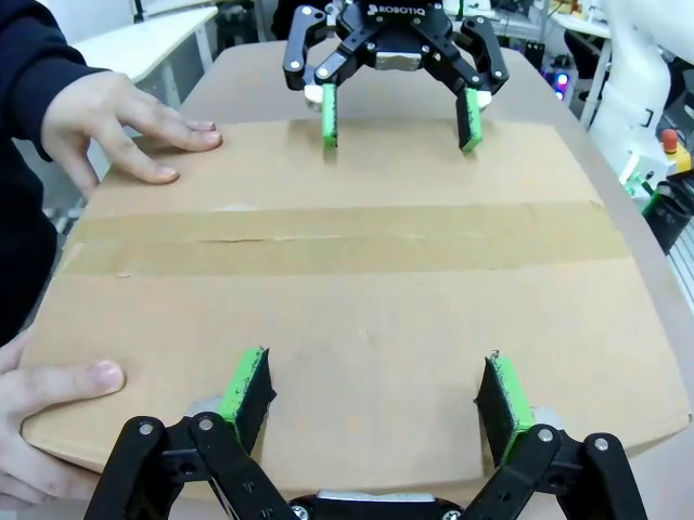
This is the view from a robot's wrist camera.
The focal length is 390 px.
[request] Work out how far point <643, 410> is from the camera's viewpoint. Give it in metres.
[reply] About 0.13 metres
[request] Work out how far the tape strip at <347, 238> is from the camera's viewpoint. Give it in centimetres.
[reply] About 20 centimetres
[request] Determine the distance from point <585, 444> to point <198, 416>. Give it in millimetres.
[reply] About 107 millimetres
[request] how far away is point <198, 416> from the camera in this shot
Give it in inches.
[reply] About 4 inches
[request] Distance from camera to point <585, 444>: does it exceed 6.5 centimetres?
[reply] Yes
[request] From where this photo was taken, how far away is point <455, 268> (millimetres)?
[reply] About 189 millimetres
